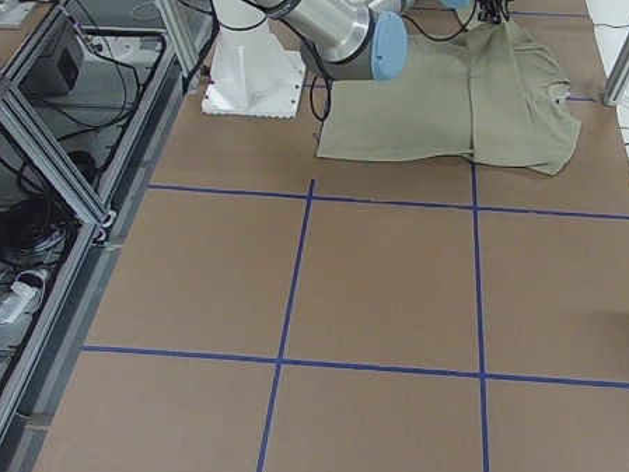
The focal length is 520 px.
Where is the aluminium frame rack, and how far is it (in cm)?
(35, 191), 208.9 cm
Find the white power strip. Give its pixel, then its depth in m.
(21, 294), 1.846 m
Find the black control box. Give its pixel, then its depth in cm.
(56, 67), 240.9 cm
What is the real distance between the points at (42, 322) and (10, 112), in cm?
73.6
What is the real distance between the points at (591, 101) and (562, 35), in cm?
30.9
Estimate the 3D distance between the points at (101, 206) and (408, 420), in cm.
172.6
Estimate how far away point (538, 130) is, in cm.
137.6
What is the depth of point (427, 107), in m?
1.426
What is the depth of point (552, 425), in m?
0.953
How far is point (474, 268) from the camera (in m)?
1.141
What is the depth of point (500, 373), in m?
1.007
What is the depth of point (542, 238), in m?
1.188
